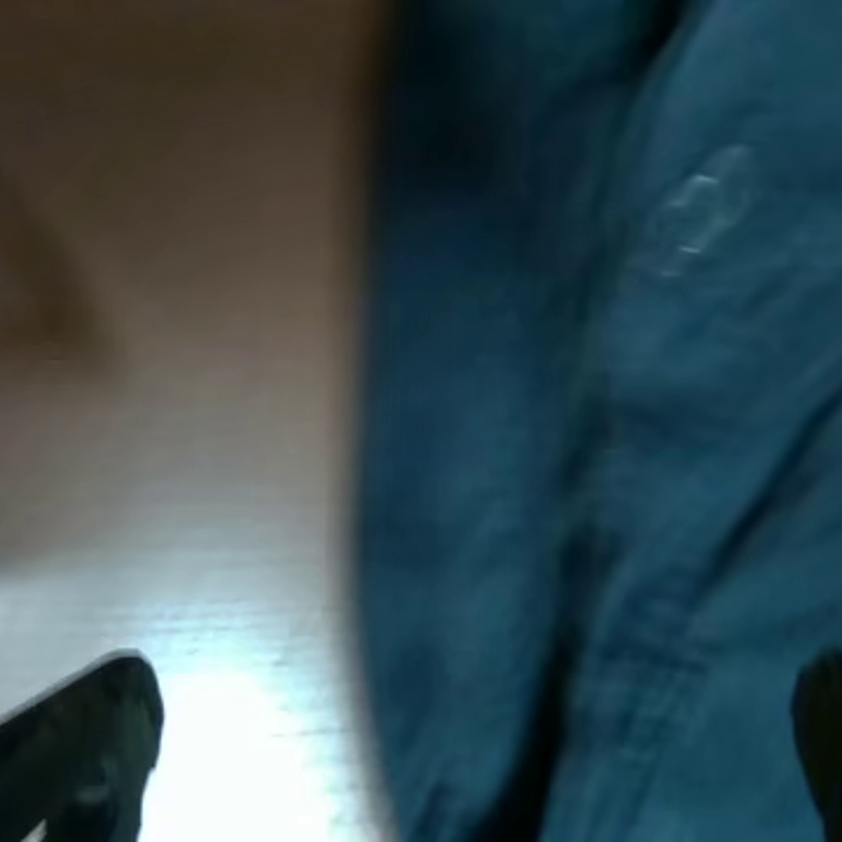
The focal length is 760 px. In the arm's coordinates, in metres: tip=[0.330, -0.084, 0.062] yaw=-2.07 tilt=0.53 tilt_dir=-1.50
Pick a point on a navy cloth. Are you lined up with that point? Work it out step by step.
Navy cloth: at (794, 387)
Going straight down, the gripper lands at: (321, 522)
Gap right in the image ≈ 0.120 m
Gap up in the image ≈ 0.024 m
Image right, in the arm's axes = (cos(yaw), sin(yaw)) = (cos(-2.07), sin(-2.07)) = (-0.479, -0.878)
Image up, in the arm's axes = (-sin(yaw), cos(yaw)) = (0.878, -0.479)
Move = gap right × image right + gap up × image up = 0.120 × (-0.479, -0.878) + 0.024 × (0.878, -0.479) = (-0.036, -0.117) m
Target = tip + move = (0.330, -0.084) + (-0.036, -0.117) = (0.294, -0.201) m
Length of the move = √((-0.036)² + (-0.117)²) = 0.122 m
Lined up (within 0.02 m)? 0.122 ≥ 0.02, so no
